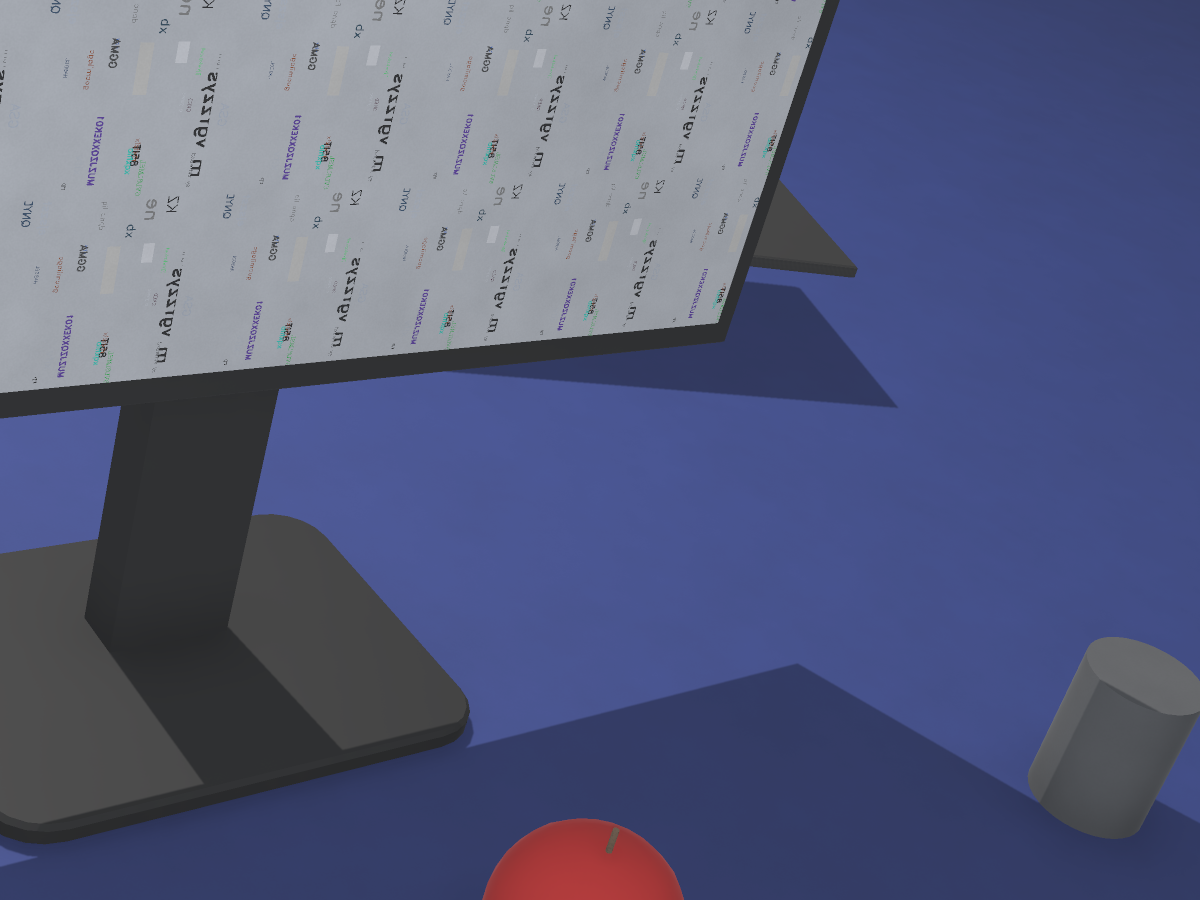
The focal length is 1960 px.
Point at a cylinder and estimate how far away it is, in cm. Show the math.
Pixel: (1115, 737)
Endpoints: (1071, 826), (1159, 649)
Span in pixels = √((1159 − 1071)² + (826 − 649)²) = 198 px
Actual span ≈ 9.3 cm
Distance = focal length × actual span / span in pixels = 1960 × 9.3 / 198 = 92.1 cm
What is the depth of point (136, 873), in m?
0.727
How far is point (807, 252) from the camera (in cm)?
121.8
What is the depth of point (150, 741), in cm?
77.7
